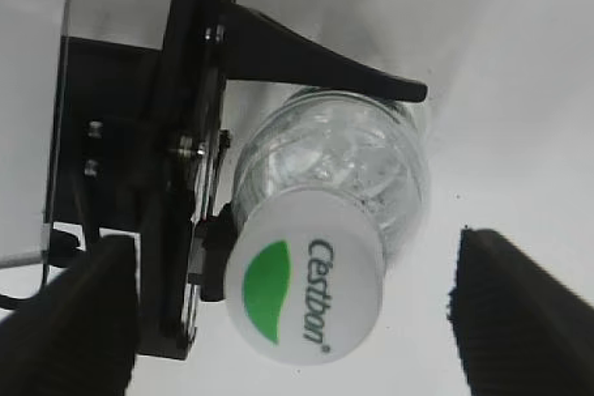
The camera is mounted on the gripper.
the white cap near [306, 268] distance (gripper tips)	0.8 centimeters
